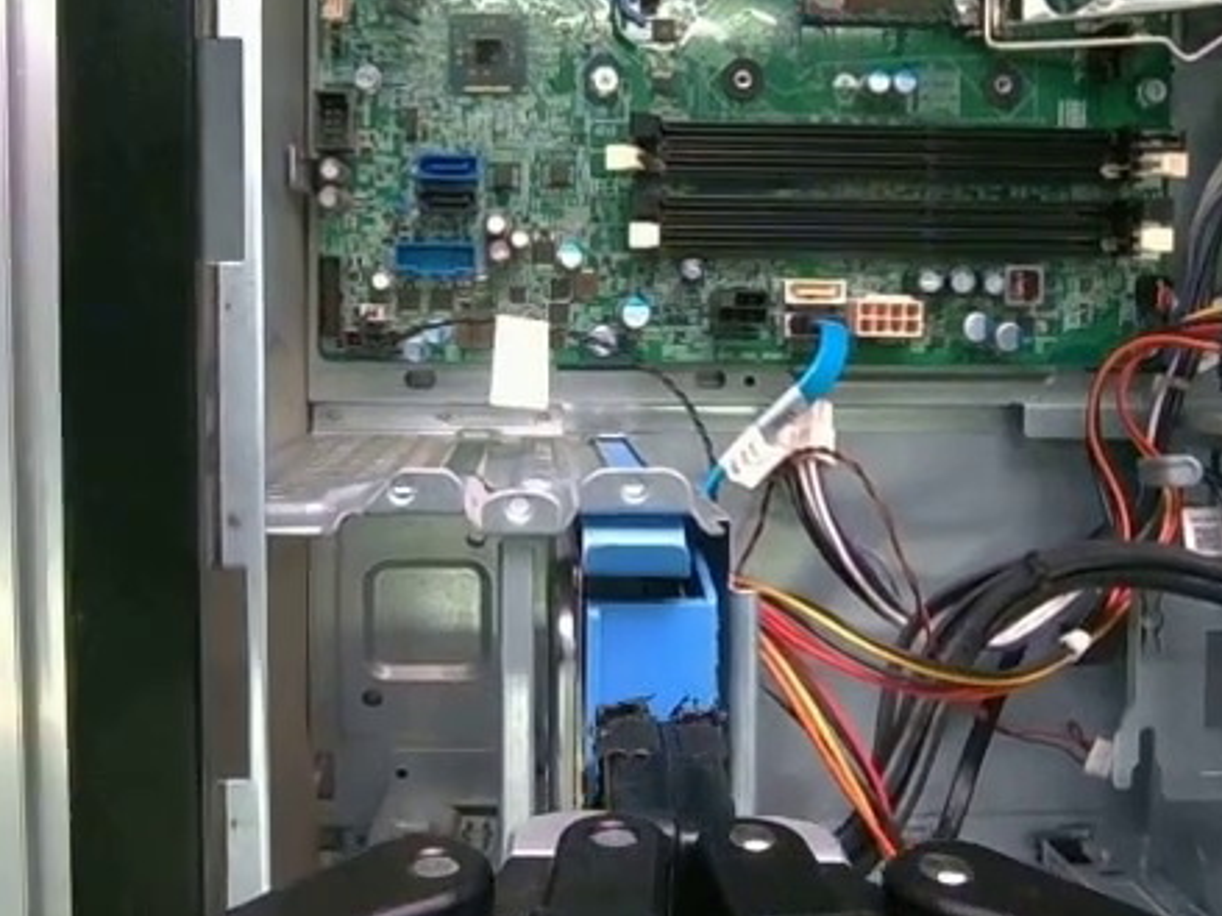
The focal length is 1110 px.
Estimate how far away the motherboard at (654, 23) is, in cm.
31.0
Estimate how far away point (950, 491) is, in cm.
33.2
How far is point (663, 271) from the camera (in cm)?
31.3
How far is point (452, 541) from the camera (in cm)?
33.0
